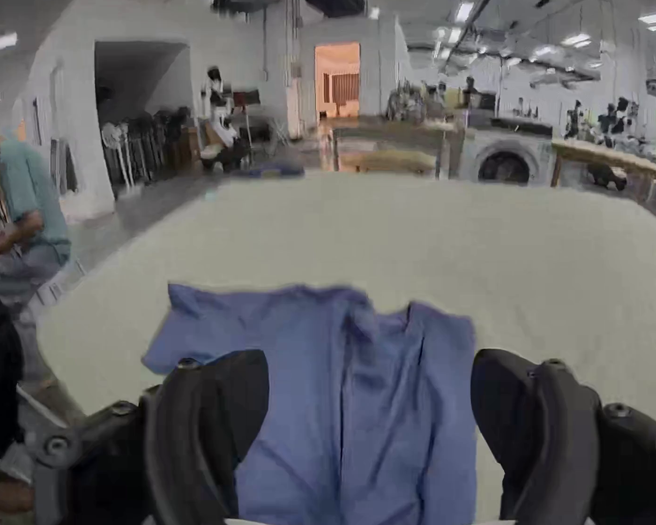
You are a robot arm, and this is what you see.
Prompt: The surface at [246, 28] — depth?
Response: about 4.23 meters

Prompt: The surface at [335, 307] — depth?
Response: about 0.41 meters

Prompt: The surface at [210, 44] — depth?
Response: about 3.65 meters

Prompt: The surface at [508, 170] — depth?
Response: about 1.34 meters

